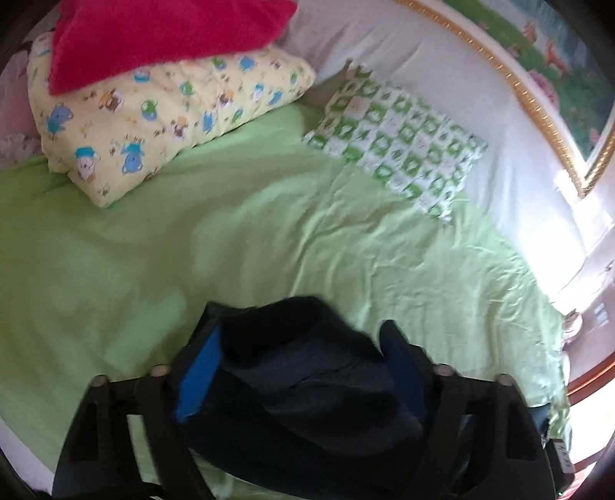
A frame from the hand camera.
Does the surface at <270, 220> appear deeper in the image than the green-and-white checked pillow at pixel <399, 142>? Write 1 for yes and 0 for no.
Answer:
0
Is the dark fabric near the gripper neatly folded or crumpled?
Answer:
Crumpled
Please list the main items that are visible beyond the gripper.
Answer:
Pillows, a cushion, a green sheet, dark cloth, a framed picture
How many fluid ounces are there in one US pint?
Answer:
One US pint contains 16 US fluid ounces.
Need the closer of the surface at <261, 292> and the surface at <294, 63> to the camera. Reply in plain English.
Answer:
the surface at <261, 292>
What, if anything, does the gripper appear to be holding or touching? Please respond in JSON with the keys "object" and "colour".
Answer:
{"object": "crumpled cloth", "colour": "dark navy or black"}
